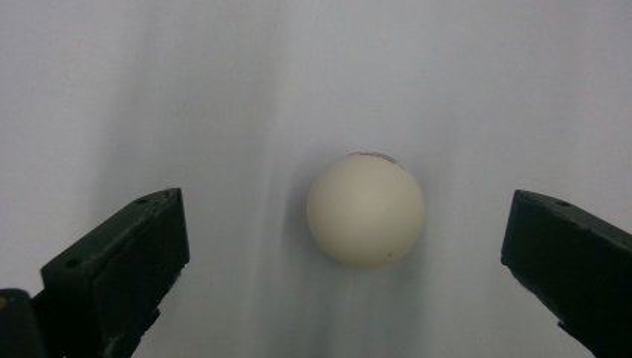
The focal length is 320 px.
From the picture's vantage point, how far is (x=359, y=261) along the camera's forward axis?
9.9 centimetres

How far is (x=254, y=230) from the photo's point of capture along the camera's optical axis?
0.445 ft

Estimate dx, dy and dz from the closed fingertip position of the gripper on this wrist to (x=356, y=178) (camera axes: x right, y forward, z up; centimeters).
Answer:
(0.2, -1.4, 0.7)

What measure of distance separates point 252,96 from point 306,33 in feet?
0.118

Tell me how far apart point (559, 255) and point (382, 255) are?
1.77 inches

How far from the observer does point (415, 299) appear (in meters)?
0.128

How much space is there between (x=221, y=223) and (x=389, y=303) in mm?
77

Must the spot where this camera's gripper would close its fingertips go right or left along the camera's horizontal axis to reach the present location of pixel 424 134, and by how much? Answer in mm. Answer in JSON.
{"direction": "right", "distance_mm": 34}

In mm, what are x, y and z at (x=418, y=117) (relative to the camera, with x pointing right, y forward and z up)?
(43, 133, 25)

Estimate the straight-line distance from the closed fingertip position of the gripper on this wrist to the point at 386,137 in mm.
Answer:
37

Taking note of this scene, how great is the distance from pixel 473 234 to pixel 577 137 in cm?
5.7

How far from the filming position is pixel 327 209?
9.8 cm

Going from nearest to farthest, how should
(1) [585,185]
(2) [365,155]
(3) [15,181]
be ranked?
(2) [365,155]
(1) [585,185]
(3) [15,181]

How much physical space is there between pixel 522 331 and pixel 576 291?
0.081 metres

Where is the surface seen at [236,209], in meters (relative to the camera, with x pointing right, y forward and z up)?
(-0.033, 0.137, -0.013)

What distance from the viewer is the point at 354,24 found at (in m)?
0.138

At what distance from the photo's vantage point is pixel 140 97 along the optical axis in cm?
14.4

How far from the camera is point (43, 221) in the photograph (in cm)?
14.4

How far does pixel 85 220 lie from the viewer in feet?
0.467

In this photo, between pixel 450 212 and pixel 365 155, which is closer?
pixel 365 155

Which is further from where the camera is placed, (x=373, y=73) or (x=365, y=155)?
(x=373, y=73)

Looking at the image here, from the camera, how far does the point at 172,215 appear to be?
0.075 m

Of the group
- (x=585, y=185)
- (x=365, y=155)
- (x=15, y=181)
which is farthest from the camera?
(x=15, y=181)

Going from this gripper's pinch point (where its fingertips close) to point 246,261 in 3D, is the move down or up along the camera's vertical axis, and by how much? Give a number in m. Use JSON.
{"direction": "down", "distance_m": 0.028}

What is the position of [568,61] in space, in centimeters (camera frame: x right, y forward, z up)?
(10.3, 13.0, 4.7)

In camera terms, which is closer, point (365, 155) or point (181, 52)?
point (365, 155)

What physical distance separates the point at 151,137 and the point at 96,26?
6.1 cm
